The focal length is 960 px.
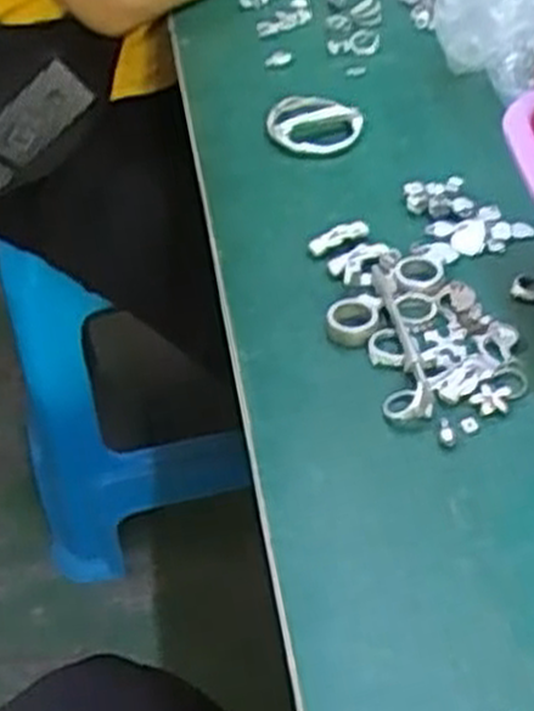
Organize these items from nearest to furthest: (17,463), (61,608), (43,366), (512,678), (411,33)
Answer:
(512,678) < (411,33) < (43,366) < (61,608) < (17,463)

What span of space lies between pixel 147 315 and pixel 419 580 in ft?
2.236

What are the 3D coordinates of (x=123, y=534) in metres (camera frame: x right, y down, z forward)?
(-0.184, 0.230, 1.236)

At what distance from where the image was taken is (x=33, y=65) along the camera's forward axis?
0.847 metres

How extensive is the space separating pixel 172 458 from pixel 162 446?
2.0 cm

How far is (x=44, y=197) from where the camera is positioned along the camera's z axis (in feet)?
2.924

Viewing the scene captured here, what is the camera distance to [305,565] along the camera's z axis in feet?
1.216

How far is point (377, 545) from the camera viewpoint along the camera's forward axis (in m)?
0.375

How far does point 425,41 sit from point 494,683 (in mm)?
526

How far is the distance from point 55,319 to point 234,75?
1.366ft

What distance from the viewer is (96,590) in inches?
49.66

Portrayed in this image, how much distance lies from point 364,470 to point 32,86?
567mm

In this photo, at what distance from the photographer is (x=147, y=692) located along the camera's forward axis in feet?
1.981

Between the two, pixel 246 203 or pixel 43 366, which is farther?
pixel 43 366

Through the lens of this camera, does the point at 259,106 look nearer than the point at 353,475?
No

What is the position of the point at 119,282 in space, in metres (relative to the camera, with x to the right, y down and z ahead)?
(-0.145, -0.071, 0.975)

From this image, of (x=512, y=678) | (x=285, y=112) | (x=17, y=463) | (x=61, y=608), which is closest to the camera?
(x=512, y=678)

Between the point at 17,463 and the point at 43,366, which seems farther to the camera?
the point at 17,463

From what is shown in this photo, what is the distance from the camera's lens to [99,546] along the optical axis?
4.139 ft

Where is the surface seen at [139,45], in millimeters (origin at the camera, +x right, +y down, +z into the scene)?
(-115, -281, 913)

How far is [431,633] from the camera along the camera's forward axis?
347mm

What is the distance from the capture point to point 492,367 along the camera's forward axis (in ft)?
1.477

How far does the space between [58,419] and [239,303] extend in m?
0.708
